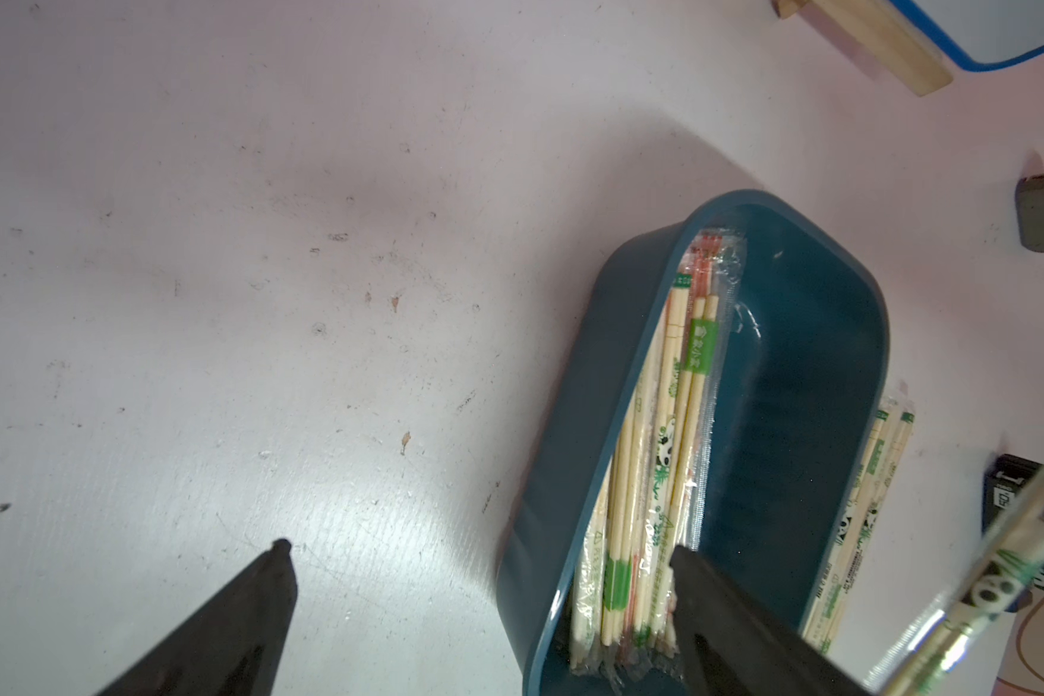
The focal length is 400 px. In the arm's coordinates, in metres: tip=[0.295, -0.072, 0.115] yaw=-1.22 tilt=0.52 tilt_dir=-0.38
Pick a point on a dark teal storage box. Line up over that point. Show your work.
Dark teal storage box: at (806, 358)
Where the gripper would land: (400, 444)
Gap right in the image ≈ 0.242 m
Gap up in the image ≈ 0.031 m
Image right, in the arm's axes = (cos(yaw), sin(yaw)) = (cos(-1.22), sin(-1.22)) = (0.344, -0.939)
Image up, in the arm's axes = (-sin(yaw), cos(yaw)) = (0.939, 0.344)
Move = gap right × image right + gap up × image up = 0.242 × (0.344, -0.939) + 0.031 × (0.939, 0.344) = (0.112, -0.217) m
New position = tip + move = (0.295, -0.072) + (0.112, -0.217) = (0.407, -0.289) m
Length of the move = √(0.112² + (-0.217)²) = 0.244 m
Lined up already (within 0.02 m)? 0.244 ≥ 0.02, so no
